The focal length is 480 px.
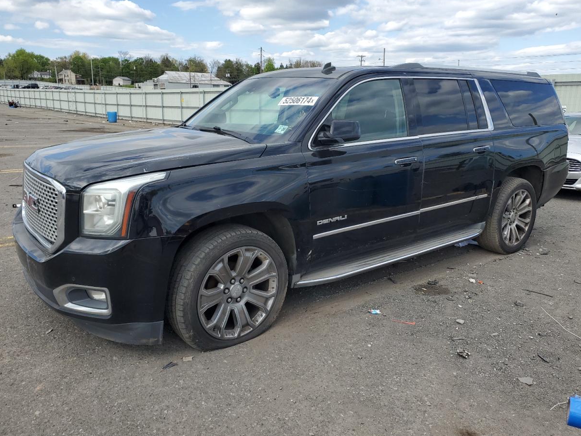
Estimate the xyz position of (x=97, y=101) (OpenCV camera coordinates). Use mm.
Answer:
(-14469, -8751, 36184)

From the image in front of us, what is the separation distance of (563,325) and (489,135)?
79.4 inches

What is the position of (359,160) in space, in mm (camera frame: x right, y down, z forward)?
(552, -454, 3838)

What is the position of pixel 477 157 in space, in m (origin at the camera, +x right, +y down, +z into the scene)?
(1.86, -0.60, 4.79)

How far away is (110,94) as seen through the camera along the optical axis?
3399 centimetres

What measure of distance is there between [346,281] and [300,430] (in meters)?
2.28

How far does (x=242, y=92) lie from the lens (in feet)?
15.1

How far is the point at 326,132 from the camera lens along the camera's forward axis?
144 inches

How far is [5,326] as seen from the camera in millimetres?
3604

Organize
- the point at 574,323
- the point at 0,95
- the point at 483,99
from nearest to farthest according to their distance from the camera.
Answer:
the point at 574,323 → the point at 483,99 → the point at 0,95

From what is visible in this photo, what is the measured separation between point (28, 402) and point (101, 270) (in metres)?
0.84

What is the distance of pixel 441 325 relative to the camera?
384 centimetres

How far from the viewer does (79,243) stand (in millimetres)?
2890

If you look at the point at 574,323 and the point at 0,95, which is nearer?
the point at 574,323

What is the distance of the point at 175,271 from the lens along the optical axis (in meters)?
3.08

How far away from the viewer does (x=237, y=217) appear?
340 cm

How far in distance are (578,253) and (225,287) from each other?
4.55 meters

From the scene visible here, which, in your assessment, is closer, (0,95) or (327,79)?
(327,79)

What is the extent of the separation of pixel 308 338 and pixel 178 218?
1369mm

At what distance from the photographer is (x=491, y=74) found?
529 cm

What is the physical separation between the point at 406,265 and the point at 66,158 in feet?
11.6

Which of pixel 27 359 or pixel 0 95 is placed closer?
pixel 27 359

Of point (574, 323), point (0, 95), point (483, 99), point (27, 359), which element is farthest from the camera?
point (0, 95)
